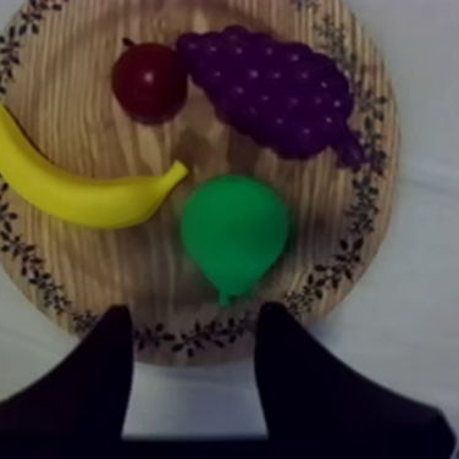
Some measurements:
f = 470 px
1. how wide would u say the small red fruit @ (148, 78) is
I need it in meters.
I'd put it at 0.050 m.
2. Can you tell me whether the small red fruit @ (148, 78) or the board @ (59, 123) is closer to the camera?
That's the small red fruit.
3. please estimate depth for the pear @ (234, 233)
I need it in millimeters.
I'd estimate 295 mm.
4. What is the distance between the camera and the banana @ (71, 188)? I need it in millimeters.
Maybe 322 mm.
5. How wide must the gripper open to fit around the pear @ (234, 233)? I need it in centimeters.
The pear @ (234, 233): about 7.0 cm.
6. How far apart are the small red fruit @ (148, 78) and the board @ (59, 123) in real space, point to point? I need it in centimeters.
Somewhere around 9.4 cm.
